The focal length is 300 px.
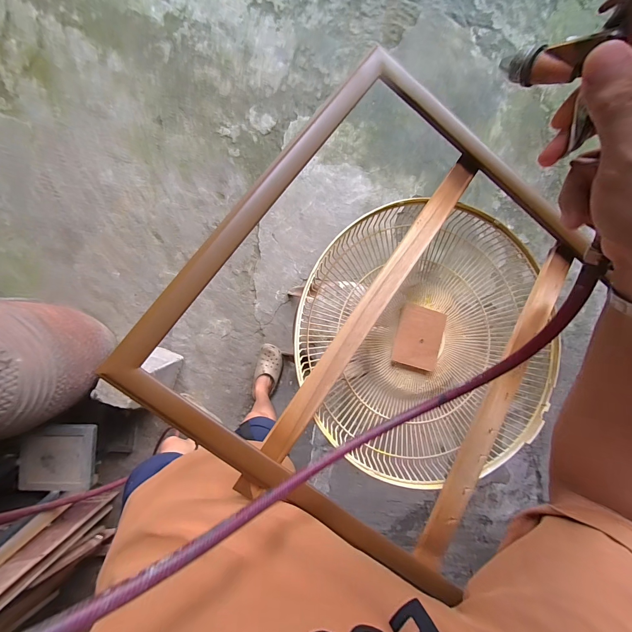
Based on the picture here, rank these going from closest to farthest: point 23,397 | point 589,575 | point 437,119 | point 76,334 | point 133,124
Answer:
point 589,575 < point 437,119 < point 23,397 < point 76,334 < point 133,124

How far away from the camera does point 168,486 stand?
20.07 inches

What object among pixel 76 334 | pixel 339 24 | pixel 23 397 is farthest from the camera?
pixel 339 24

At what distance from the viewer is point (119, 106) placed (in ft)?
4.127

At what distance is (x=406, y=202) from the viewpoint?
471mm

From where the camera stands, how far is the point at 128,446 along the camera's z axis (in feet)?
4.189

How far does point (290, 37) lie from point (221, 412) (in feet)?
5.649

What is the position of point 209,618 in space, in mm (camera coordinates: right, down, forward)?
(-86, 245, 245)

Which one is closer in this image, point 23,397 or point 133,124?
point 23,397

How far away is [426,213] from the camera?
45.7 cm

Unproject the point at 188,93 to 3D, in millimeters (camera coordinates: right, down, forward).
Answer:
(-549, -955, 1299)

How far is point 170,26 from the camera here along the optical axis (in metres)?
1.288

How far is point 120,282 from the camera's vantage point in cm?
128.3

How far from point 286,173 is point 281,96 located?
4.122 feet

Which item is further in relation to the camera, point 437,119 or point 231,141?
point 231,141

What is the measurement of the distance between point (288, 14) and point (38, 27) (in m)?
1.030

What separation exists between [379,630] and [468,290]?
49.3cm

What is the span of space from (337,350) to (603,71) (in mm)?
342

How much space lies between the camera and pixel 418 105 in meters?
0.445

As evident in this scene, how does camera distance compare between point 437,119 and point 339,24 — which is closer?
point 437,119

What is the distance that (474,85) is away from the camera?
5.109 feet

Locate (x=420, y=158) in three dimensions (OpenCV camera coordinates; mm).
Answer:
(502, -759, 1452)

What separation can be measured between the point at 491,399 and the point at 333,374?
25.7 centimetres
